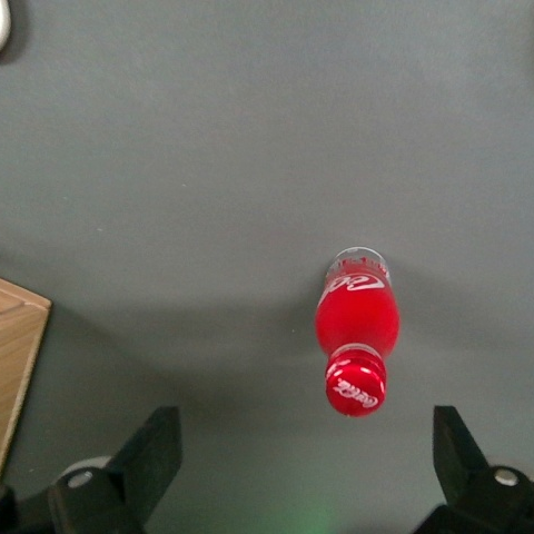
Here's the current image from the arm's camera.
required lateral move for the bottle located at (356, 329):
Right.
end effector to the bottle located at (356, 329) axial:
6.0 centimeters.
